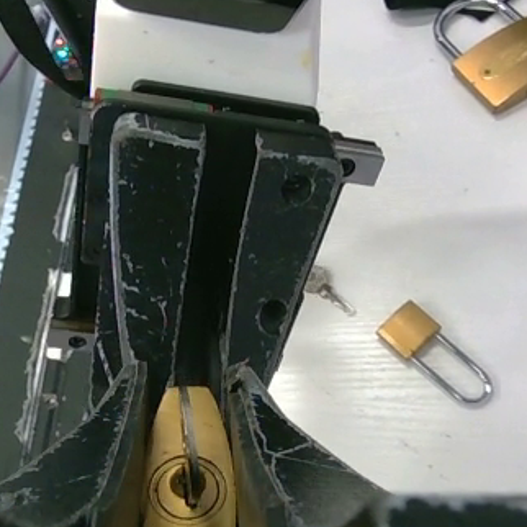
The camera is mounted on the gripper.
Prompt: How far must I translate sideways so my jaws align with the padlock seen at (517, 61) in cm?
Response: 22.1 to the right

Prompt: Looking at the image, how far left or right of the fingertips is the key seen at (336, 298) in cm?
Response: 9.3 to the right

Prompt: Distance from the jaw tips to the padlock seen at (517, 61) along the approach axis in cm? Leave out the unit.
Response: 32.0

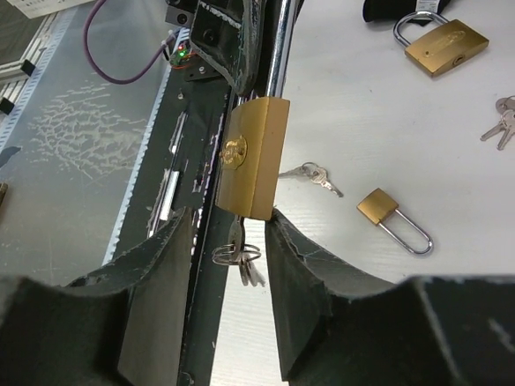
Prompt: How far must I translate sideways so my jaws align with the brass padlock seen at (451, 44) in cm?
Response: 24.7 to the right

Prompt: Distance from the jaw tips to the brass padlock seen at (451, 44) along the approach axis in cm? Leave out the unit.
Response: 27.2

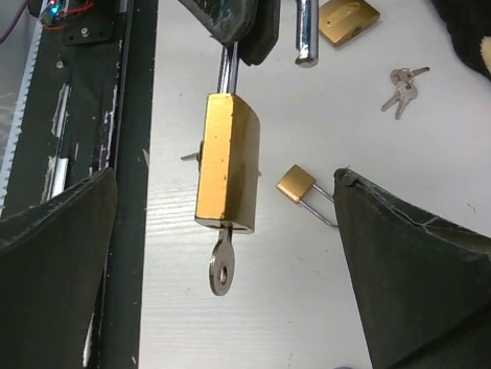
Prompt: How far must I translate sideways so my jaws align with the key seen at (400, 74) in cm?
Response: 18.5 to the right

Prompt: Distance from the jaw tips to the key seen at (400, 74) along the approach axis in cm? Leave out the unit.
Response: 23.8

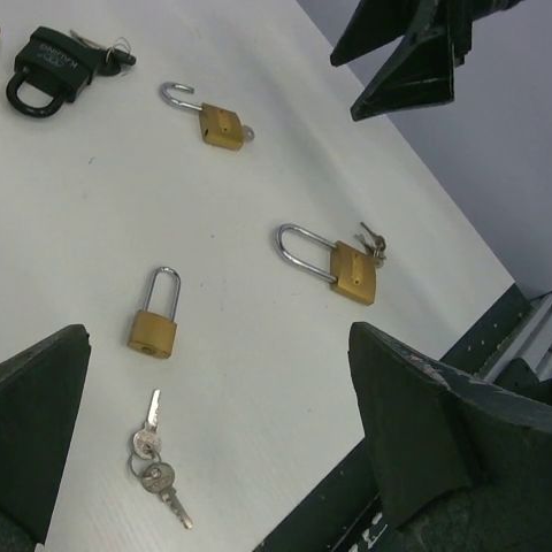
Prompt: How far must I translate sideways so my jaws align with the brass padlock seen at (154, 330) in cm?
Response: 4.5 to the left

Prompt: Distance from the jaw tips to the brass padlock seen at (154, 330) along the approach axis in cm? Leave out the unit.
Response: 8.6

